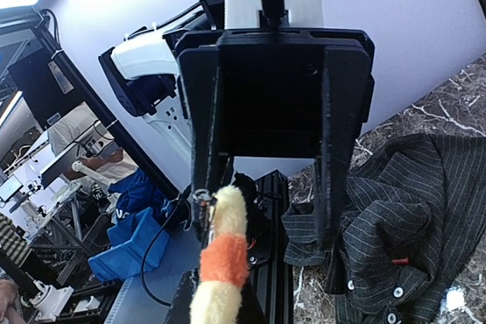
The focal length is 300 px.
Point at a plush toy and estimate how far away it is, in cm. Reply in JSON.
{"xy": [224, 268], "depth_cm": 6.4}
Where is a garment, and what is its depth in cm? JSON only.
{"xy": [425, 195], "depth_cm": 33.9}
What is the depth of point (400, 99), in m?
0.622
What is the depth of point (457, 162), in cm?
35.7
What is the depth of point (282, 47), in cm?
13.0
